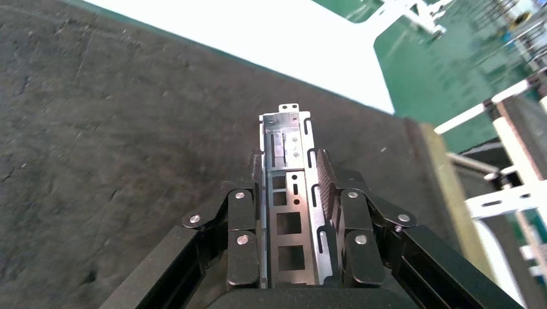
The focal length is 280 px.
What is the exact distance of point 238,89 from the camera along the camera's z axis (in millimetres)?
209

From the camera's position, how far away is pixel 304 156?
0.529ft

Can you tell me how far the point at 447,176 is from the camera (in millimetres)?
300

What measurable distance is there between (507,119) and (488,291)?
2.086ft

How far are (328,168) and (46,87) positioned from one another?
0.150 meters

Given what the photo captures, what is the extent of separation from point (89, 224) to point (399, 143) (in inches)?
10.72

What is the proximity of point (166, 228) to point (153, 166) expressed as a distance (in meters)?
0.035

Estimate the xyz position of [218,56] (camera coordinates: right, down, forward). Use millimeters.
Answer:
(-42, -77, 214)

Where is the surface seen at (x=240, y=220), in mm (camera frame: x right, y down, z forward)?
(-12, 23, 102)

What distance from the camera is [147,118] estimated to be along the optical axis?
163mm

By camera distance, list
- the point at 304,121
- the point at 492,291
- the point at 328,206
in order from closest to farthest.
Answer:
the point at 492,291 → the point at 328,206 → the point at 304,121

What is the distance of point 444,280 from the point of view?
81mm

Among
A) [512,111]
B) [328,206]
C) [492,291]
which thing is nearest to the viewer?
[492,291]

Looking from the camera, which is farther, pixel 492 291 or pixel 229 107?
pixel 229 107

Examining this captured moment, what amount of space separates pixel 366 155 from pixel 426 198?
7.8 centimetres

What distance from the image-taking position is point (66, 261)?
11.9 centimetres

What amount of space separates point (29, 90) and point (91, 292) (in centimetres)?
10.4

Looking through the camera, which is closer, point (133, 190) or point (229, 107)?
point (133, 190)

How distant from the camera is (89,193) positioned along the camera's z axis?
0.438 feet

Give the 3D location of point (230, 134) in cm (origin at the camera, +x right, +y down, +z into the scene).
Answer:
(-2.9, -1.5, 18.8)

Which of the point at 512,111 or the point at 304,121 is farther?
the point at 512,111

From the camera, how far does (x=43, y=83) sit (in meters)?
0.144

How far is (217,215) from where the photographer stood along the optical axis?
0.356 ft
